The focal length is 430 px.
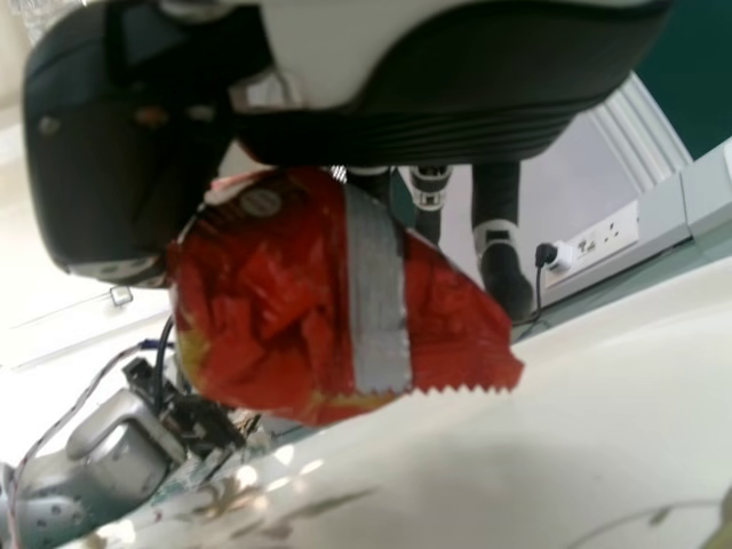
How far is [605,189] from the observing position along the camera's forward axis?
0.72m

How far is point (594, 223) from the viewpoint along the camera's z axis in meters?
0.77

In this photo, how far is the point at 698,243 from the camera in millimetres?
502

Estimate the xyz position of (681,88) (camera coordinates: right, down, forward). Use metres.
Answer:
(0.431, -0.277, 0.519)

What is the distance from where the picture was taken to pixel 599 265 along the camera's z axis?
2.170 feet

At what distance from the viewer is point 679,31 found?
0.47 m

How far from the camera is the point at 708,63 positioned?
1.509 ft

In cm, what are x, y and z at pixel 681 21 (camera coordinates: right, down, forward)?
(41.3, -36.2, 46.4)

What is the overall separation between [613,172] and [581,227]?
13.8cm

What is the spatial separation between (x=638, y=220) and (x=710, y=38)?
30.3 cm

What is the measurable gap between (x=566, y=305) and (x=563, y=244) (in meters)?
0.12

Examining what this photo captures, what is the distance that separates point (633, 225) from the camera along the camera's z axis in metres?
0.62

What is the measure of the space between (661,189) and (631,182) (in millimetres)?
86

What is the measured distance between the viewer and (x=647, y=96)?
1.888 ft
